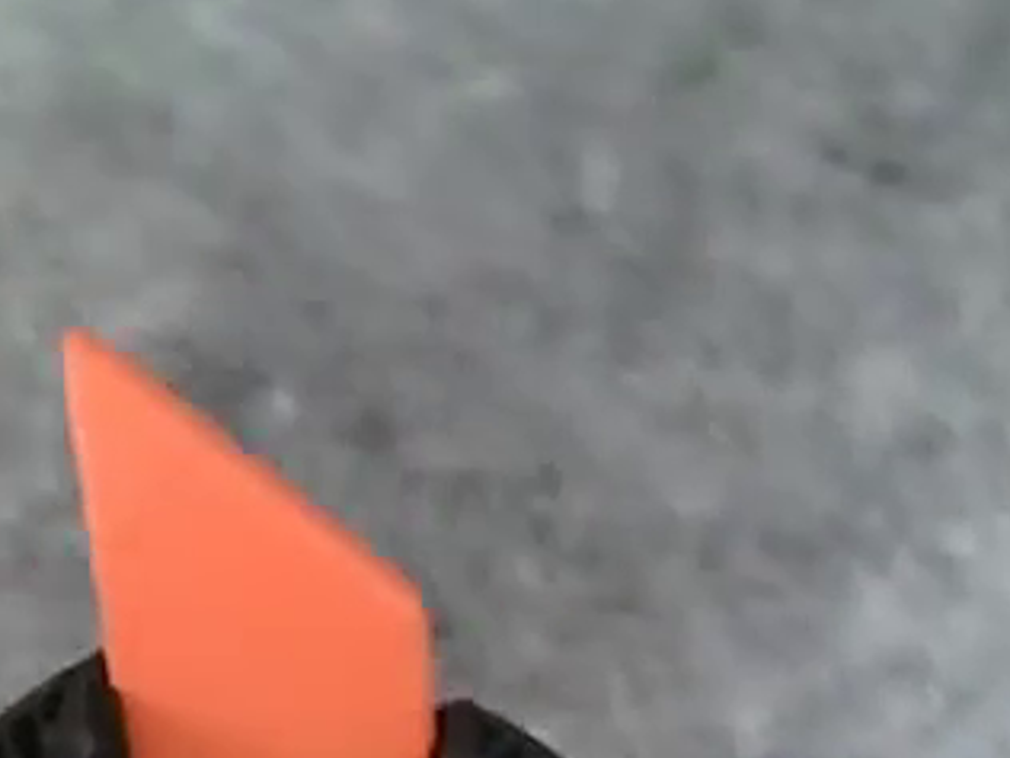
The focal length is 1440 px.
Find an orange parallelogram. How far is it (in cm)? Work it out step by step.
Location: (270, 657)
Edges: (128, 746), (431, 699)
Apparent size = √((431 - 128)² + (746 - 699)²) = 307 px
Real size ≈ 2.7 cm
Depth = focal length · real size / apparent size = 1440 · 2.7 / 307 = 12.7 cm
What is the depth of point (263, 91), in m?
0.127
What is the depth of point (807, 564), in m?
0.148
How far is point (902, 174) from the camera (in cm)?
13.7
